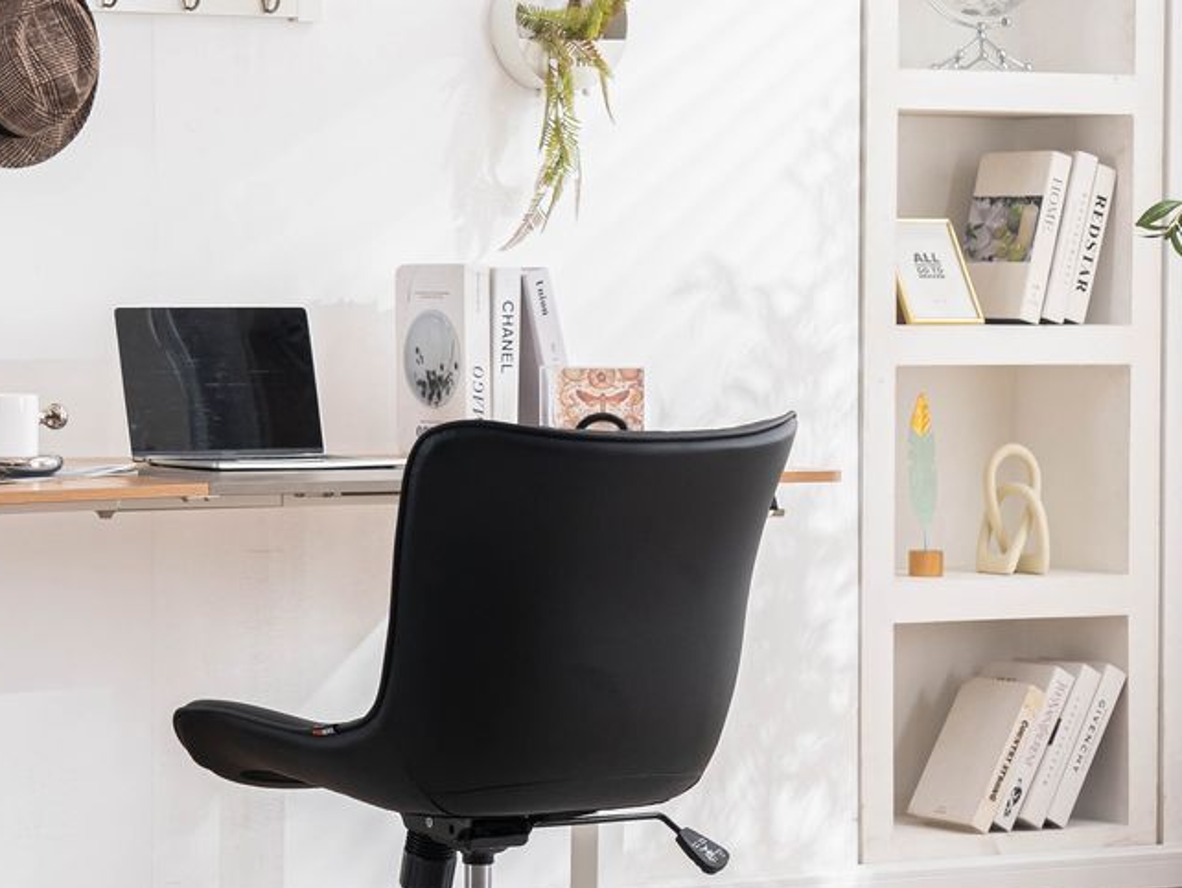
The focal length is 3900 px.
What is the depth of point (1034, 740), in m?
7.262
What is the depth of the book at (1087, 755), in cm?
733.6
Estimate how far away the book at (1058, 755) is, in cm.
729.3
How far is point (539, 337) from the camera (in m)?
5.946
